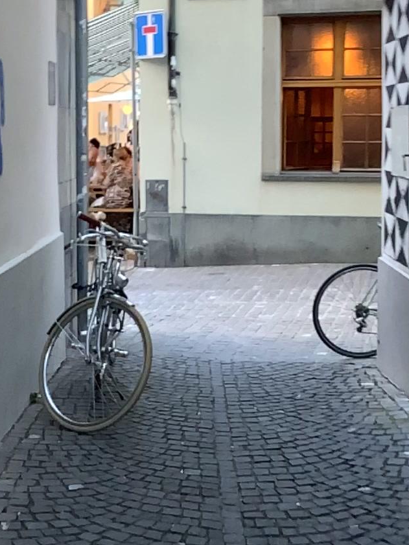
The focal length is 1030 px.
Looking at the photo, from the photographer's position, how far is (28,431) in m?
4.92

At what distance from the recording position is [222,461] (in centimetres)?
459

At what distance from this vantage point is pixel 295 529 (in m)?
3.80

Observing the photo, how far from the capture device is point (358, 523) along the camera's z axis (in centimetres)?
383
